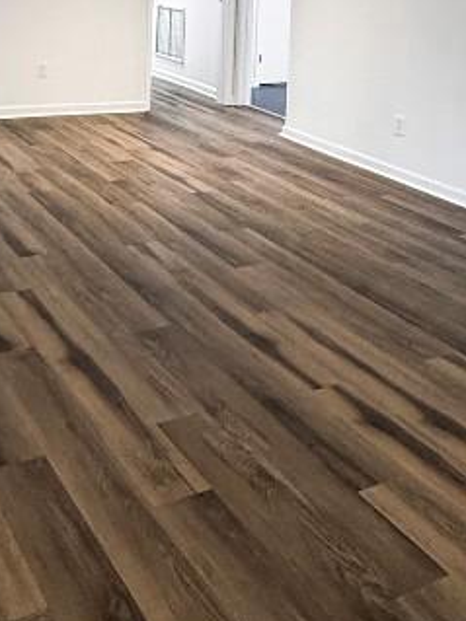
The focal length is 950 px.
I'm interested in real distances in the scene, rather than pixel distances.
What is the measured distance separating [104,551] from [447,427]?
3.98 feet

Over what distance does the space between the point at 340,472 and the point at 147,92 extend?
18.7 ft

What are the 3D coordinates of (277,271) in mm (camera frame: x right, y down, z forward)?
(195, -183, 4308)

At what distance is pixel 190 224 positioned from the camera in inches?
194

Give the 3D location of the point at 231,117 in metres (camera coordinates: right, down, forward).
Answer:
(-0.01, -1.62, 7.87)

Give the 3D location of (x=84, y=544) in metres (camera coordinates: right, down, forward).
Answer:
(-0.36, 0.54, 2.35)

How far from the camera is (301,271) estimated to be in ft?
14.2

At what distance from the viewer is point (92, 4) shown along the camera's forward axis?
7368 millimetres

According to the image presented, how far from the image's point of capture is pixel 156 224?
4.87m

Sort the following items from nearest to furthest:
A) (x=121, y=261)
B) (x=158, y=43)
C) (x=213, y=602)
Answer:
(x=213, y=602) < (x=121, y=261) < (x=158, y=43)

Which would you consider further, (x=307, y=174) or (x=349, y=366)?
(x=307, y=174)

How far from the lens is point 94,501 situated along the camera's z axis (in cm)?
252

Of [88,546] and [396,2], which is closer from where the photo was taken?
[88,546]

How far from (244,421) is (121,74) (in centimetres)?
533

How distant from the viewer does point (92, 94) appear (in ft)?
25.1

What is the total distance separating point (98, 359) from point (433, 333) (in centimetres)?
130

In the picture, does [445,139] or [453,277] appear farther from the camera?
[445,139]

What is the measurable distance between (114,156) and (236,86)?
238 centimetres

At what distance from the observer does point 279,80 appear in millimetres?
9960

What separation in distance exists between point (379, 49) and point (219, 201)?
5.27 ft

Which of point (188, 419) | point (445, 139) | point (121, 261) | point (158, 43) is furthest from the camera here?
point (158, 43)

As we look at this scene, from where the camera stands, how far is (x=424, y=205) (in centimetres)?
557

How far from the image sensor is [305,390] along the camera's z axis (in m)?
3.21
